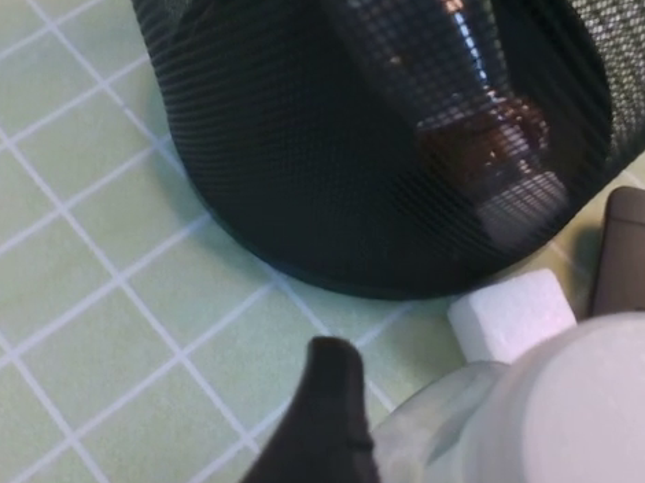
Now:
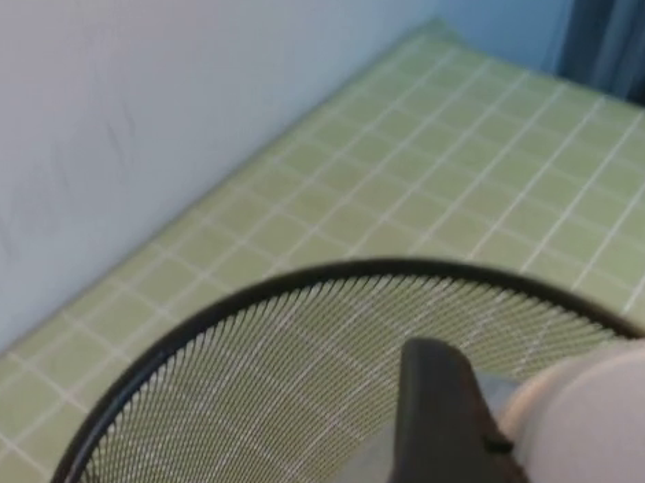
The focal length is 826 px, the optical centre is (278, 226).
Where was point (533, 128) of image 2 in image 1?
out of view
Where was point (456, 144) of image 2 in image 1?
out of view
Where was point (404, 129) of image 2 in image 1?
out of view
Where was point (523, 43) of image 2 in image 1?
out of view
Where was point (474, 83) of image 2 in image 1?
out of view
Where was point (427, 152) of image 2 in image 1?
out of view
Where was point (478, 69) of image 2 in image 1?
out of view
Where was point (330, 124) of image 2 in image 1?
out of view
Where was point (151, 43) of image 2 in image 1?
out of view
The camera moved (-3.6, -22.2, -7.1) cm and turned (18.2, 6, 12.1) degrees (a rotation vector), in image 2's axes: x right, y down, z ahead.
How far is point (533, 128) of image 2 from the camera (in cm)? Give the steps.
Match in image 1: out of view, so can't triangulate
Depth ≈ 78.0 cm
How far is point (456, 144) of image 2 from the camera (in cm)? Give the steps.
Match in image 1: out of view, so can't triangulate
Depth ≈ 76.9 cm
